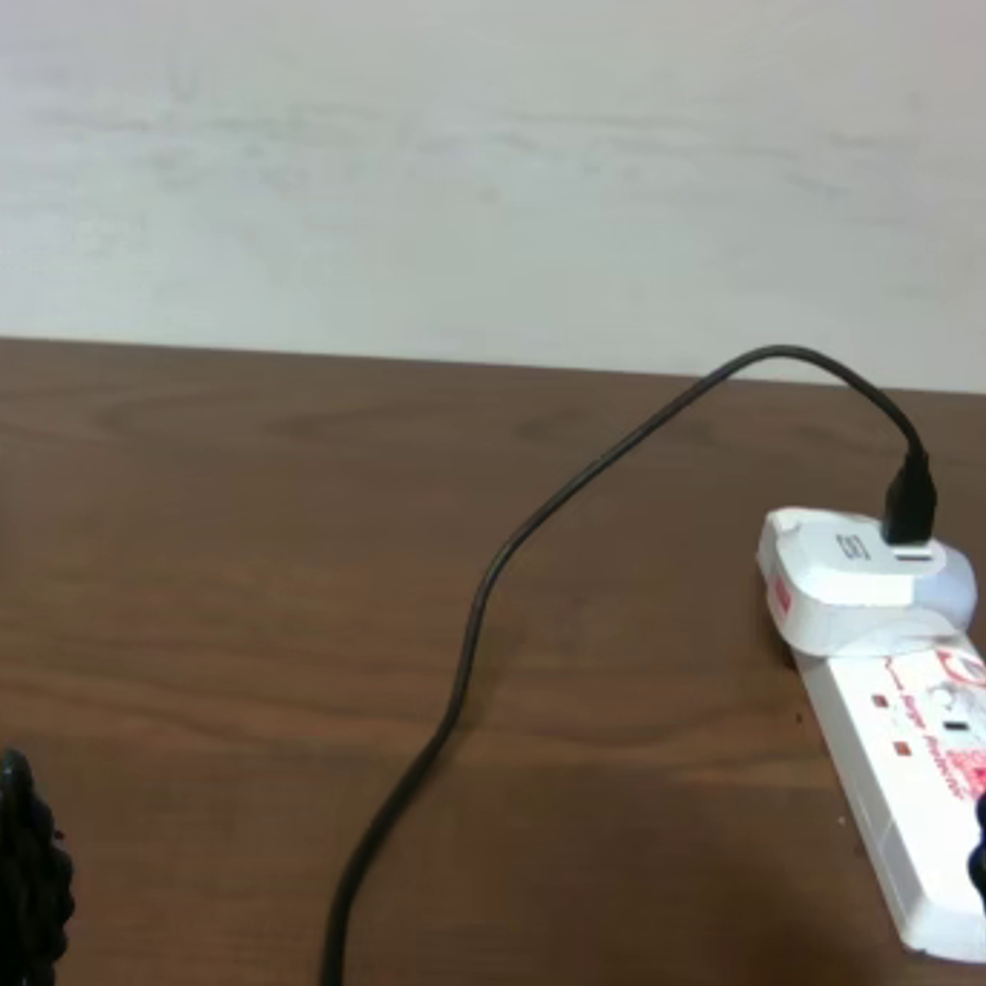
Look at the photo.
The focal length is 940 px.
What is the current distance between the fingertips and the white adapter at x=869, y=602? about 27.0cm
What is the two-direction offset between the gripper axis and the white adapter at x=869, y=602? 13.0cm to the right; 9.5cm down
